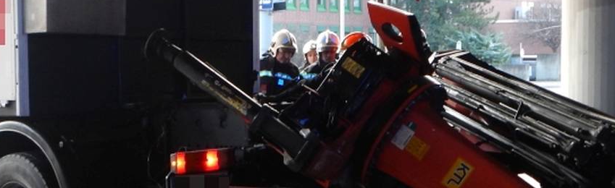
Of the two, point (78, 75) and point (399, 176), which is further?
point (78, 75)

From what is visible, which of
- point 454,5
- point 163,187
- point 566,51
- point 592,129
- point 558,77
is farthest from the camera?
point 558,77

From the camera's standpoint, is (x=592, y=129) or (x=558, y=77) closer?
(x=592, y=129)

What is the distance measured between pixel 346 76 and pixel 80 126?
92.8 inches

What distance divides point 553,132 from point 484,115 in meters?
0.62

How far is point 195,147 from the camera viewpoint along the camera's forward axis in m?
7.51

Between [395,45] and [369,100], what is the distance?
0.36 meters

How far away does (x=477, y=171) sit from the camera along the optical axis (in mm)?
5702

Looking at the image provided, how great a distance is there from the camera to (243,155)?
6.83 meters

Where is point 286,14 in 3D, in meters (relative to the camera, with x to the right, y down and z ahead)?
(-0.72, -2.76, 36.64)

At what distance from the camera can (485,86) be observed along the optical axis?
6.62 m

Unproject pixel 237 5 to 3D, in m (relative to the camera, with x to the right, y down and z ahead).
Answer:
(-0.57, -0.73, 8.73)

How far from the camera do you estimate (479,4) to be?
120ft

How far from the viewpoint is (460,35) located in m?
35.3

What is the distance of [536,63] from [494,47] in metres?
7.57

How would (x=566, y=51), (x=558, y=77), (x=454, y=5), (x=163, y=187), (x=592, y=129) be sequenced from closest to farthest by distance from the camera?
(x=592, y=129), (x=163, y=187), (x=566, y=51), (x=454, y=5), (x=558, y=77)

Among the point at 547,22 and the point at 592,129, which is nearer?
the point at 592,129

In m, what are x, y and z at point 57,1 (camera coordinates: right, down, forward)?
(-1.65, -0.61, 7.09)

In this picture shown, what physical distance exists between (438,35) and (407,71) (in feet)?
95.4

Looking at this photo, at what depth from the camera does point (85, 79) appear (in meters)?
7.51

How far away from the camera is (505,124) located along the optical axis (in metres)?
6.17

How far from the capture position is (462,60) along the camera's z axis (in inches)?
280

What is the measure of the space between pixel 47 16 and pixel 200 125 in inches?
55.9
